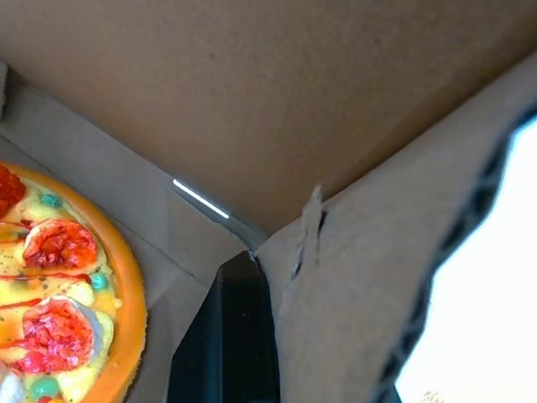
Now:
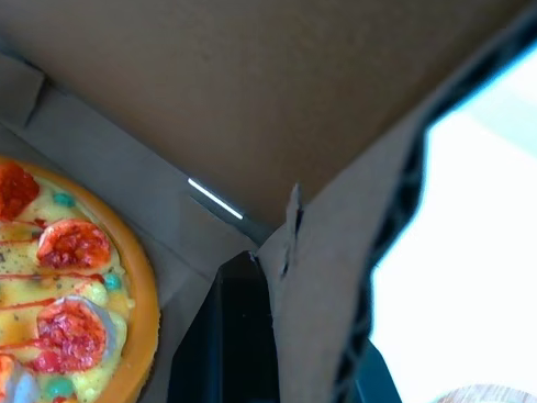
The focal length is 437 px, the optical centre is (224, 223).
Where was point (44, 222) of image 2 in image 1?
[30, 222]
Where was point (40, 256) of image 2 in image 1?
[25, 256]
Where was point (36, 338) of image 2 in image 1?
[22, 339]
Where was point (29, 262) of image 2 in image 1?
[14, 263]
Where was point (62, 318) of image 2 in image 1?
[47, 319]
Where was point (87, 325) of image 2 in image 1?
[73, 325]
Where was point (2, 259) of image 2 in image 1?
out of view
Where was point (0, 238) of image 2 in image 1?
out of view
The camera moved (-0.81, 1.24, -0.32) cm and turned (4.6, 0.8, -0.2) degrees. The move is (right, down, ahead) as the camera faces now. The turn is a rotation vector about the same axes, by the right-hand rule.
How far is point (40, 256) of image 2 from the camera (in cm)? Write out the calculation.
In image 1: (25, 256)
Lens distortion: small
Without the rotation = (25, 256) rotated by (-4.6, -0.8, 0.2) degrees = (16, 291)
Disparity in y = 291 - 256 = 35 px
Pixels from centre = 291 - 223 = 68 px
Depth = (focal length · move down - pixels from centre · move ahead) / disparity = (437 · 1.24 - 68 · (-0.32)) / 35 = (541.88 - (-21.76)) / 35 = 563.64 / 35 = 16.1 cm
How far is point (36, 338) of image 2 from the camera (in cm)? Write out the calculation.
In image 1: (22, 339)
Lens distortion: small
Without the rotation = (22, 339) rotated by (-4.6, -0.8, 0.2) degrees = (9, 378)
Disparity in y = 378 - 338 = 40 px
Pixels from centre = 378 - 223 = 155 px
Depth = (focal length · move down - pixels from centre · move ahead) / disparity = (437 · 1.24 - 155 · (-0.32)) / 40 = (541.88 - (-49.6)) / 40 = 591.48 / 40 = 14.8 cm
